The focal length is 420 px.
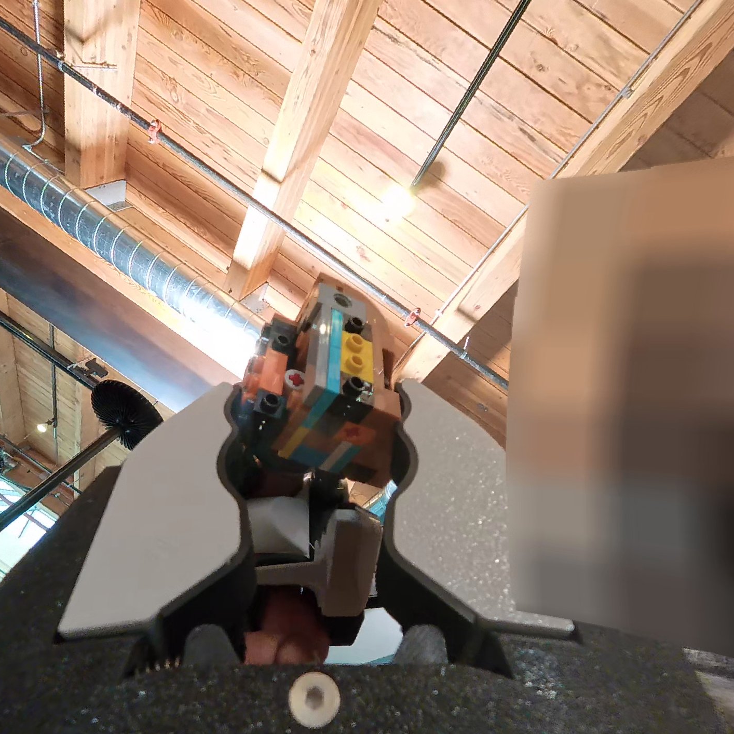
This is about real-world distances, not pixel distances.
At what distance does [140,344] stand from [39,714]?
2.885 meters

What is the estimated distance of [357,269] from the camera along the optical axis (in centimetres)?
272.9

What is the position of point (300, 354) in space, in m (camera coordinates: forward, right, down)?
(0.123, -0.021, -0.003)

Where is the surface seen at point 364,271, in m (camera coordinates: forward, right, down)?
(2.720, -0.044, -0.578)

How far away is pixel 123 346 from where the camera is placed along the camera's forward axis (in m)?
2.484

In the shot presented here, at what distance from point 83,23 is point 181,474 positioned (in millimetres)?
3039

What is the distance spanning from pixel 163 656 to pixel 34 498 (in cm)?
177.3

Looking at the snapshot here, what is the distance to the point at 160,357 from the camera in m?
2.556

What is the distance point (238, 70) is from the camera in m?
2.397

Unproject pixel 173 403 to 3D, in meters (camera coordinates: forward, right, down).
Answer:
(2.477, -1.225, 0.233)

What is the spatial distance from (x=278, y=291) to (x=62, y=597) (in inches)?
121.11

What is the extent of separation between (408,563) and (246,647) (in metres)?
0.126

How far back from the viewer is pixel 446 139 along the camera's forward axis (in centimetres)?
215.5

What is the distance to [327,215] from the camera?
2632 mm

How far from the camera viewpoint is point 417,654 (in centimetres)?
5.4

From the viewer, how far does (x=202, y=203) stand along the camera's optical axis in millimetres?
2849

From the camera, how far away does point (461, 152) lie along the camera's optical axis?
2271mm

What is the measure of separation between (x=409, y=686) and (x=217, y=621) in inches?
1.40
